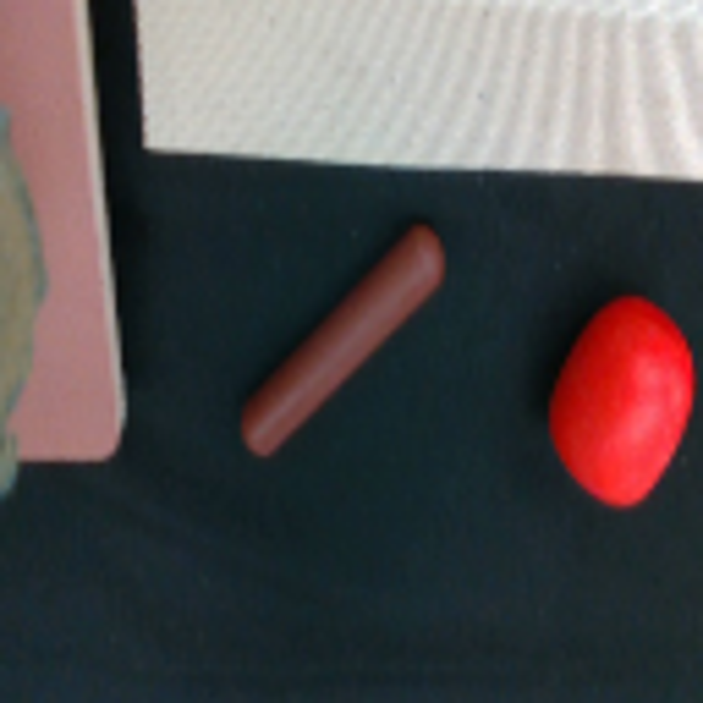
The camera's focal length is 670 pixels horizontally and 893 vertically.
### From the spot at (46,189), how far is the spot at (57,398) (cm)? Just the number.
6.0

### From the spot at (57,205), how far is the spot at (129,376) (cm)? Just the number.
9.3

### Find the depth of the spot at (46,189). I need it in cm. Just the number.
20.8

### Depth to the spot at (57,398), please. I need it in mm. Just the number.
241

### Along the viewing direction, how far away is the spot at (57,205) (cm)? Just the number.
21.1

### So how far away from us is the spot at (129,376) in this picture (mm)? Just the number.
294

